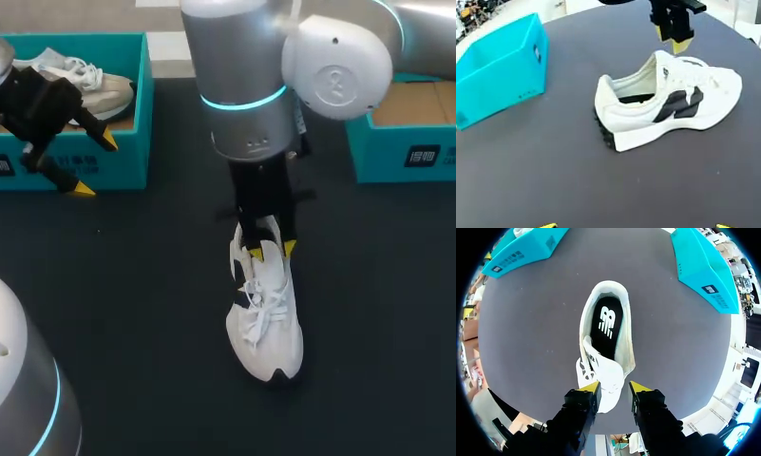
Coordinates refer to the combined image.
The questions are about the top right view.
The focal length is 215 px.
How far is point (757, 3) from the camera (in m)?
1.405
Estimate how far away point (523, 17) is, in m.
0.597
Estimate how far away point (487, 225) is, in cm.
30.2
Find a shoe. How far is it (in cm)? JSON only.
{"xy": [665, 96], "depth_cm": 31.0}
